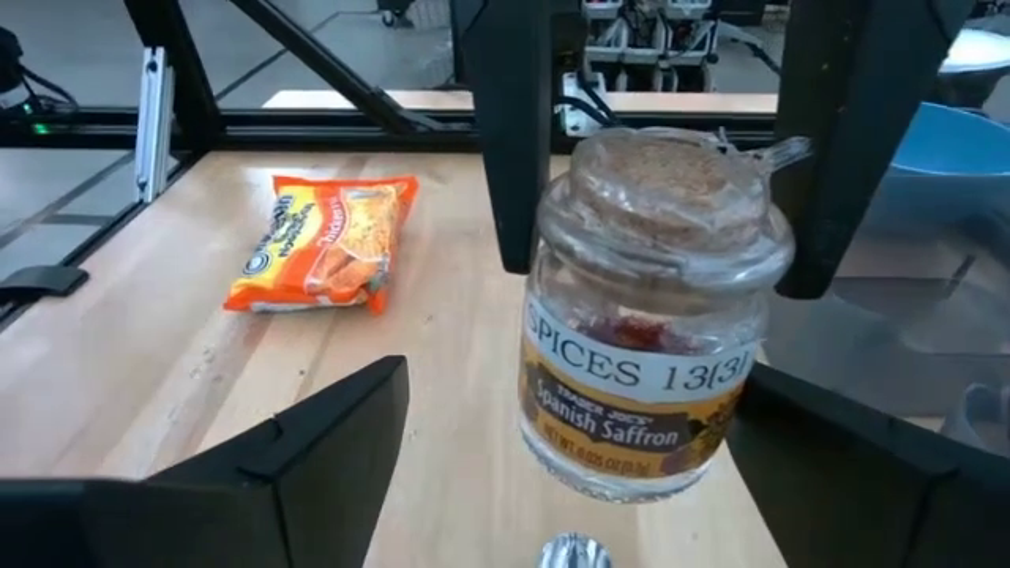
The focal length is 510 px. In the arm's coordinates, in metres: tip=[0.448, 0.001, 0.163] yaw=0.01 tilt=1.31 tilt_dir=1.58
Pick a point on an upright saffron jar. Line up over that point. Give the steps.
Upright saffron jar: pixel (655, 316)
Spot straight below the gripper: (557, 373)
Error right in the image ~ 0.011 m
Error up in the image ~ -0.023 m (as if seen from straight overhead; perspective puts the point's pixel above the landing spot)
Image right, in the arm's axes = (cos(yaw), sin(yaw)) = (cos(0.01), sin(0.01)) = (1.000, 0.010)
Image up, in the arm's axes = (-sin(yaw), cos(yaw)) = (-0.010, 1.000)
Move = error right * image right + error up * image up = 0.011 * (1.000, 0.010) + (-0.023) * (-0.010, 1.000) = (0.011, -0.023) m
New position = tip + move = (0.448, 0.001) + (0.011, -0.023) = (0.459, -0.022) m
Distance to move = sqrt(0.011**2 + (-0.023)**2) = 0.025 m
Lined up already (within 0.02 m)? 0.025 >= 0.02, so no
